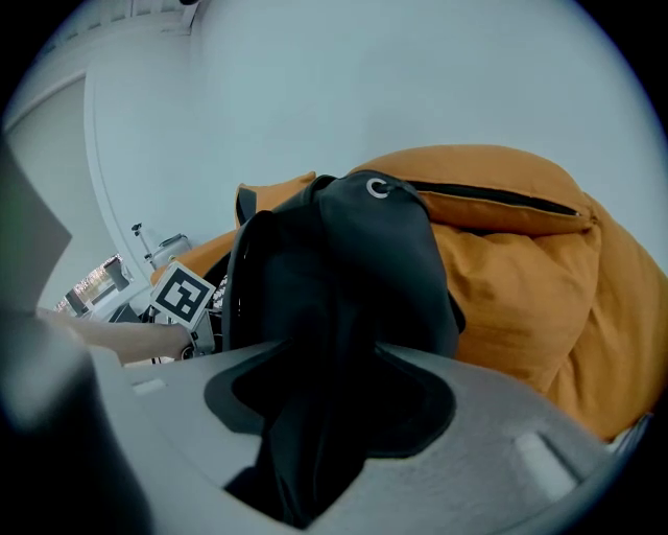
- Find the real distance, not the image one, between pixel (206, 171) and pixel (201, 273). Use cm.
- They're about 103.5 cm apart.
- Pixel (206, 171) is it farther from camera than pixel (199, 261)?
- yep
- dist pixel (199, 219) to pixel (212, 210) (cm)?
- Looks like 14.7 cm.
- what depth is pixel (201, 273) at
Use cm.
- It's about 68.0 cm away.
